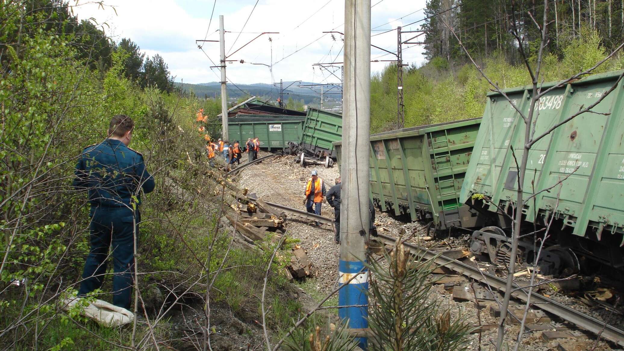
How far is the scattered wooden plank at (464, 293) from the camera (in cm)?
714.8
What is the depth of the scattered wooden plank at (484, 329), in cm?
590.6
